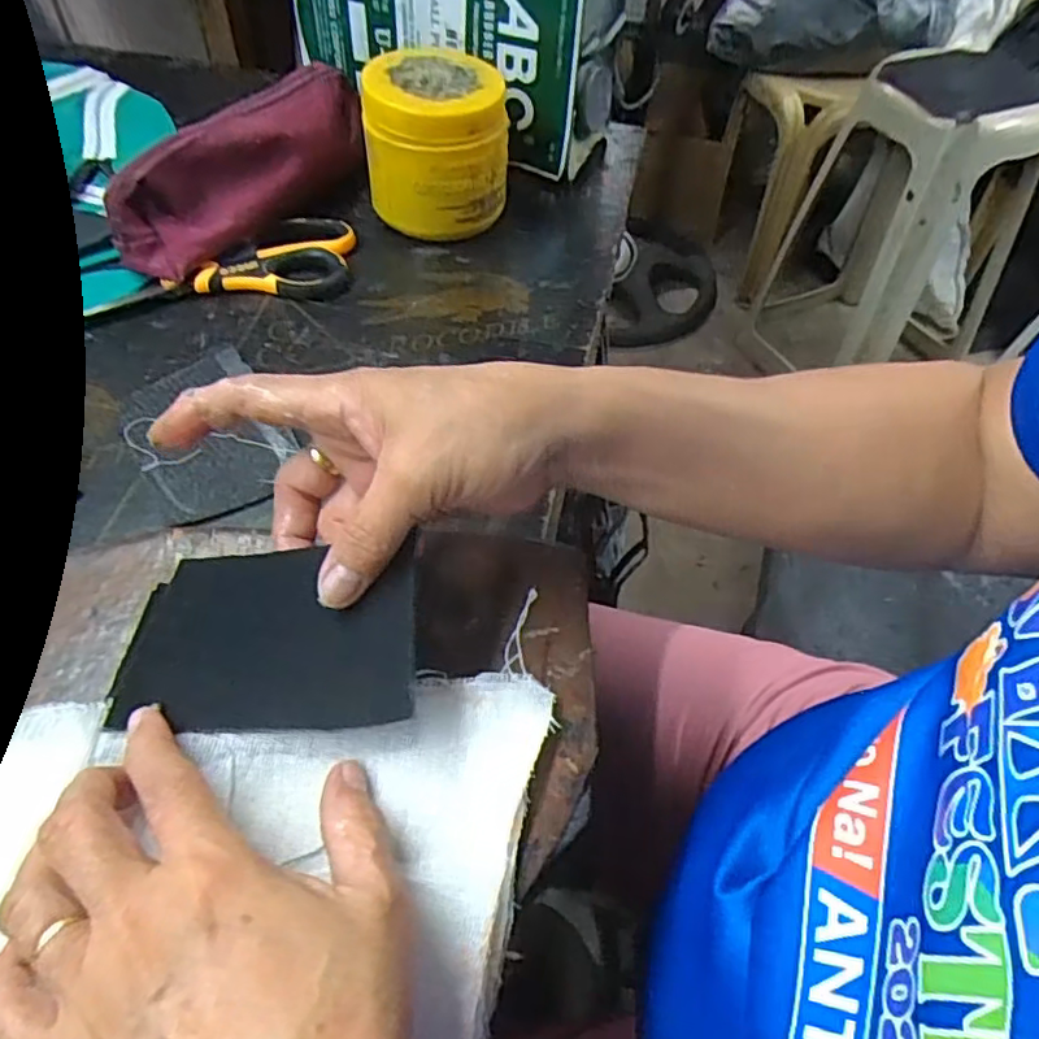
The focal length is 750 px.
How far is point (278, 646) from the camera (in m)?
0.28
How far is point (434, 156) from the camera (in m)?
0.47
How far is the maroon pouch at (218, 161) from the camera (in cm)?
50.9
